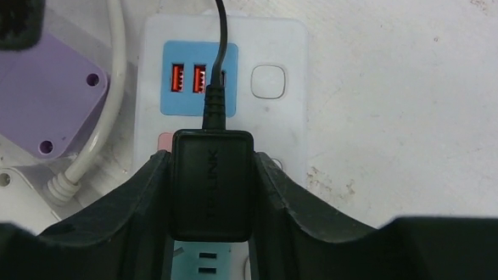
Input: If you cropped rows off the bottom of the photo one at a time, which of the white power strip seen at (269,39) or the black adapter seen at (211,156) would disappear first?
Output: The black adapter.
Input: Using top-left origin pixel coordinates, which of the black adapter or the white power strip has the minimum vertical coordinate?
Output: The white power strip.
